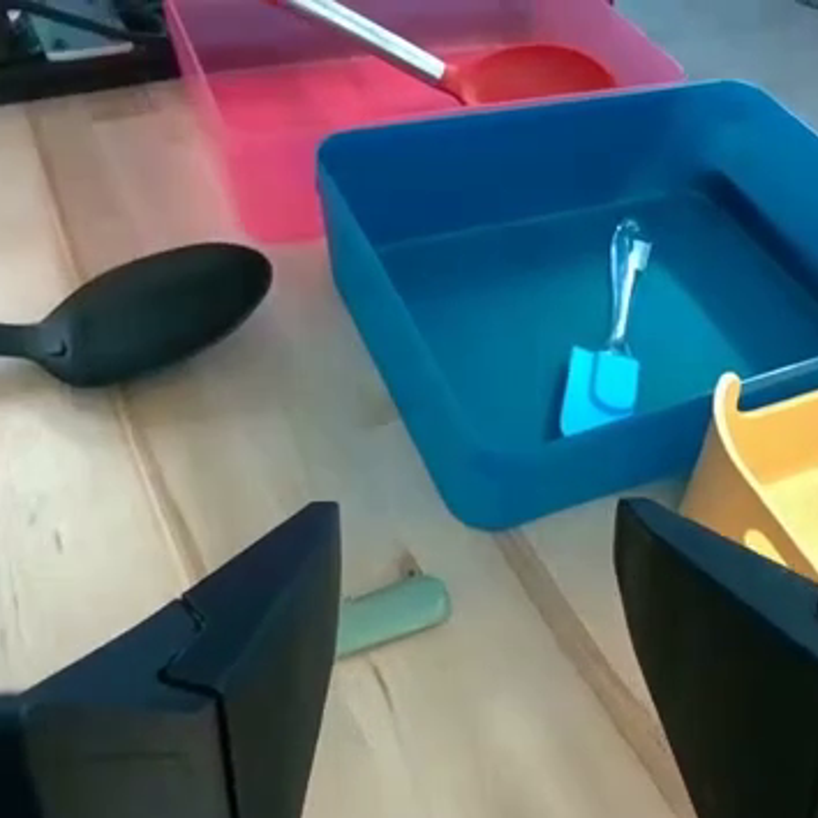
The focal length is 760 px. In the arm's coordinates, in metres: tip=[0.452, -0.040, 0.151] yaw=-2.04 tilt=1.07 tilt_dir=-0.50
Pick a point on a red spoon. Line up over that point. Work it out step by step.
Red spoon: pixel (530, 68)
Spot straight below the gripper: (430, 806)
Error right in the image ≈ 0.063 m
Error up in the image ≈ 0.407 m
Image right, in the arm's axes = (cos(yaw), sin(yaw)) = (cos(-2.04), sin(-2.04)) = (-0.452, -0.892)
Image up, in the arm's axes = (-sin(yaw), cos(yaw)) = (0.892, -0.452)
Move = error right × image right + error up × image up = 0.063 × (-0.452, -0.892) + 0.407 × (0.892, -0.452) = (0.335, -0.240) m
Goal = tip + move = (0.452, -0.040) + (0.335, -0.240) = (0.787, -0.280) m
Length of the move = √(0.335² + (-0.240)²) = 0.412 m
Lined up already (within 0.02 m)? 0.412 ≥ 0.02, so no
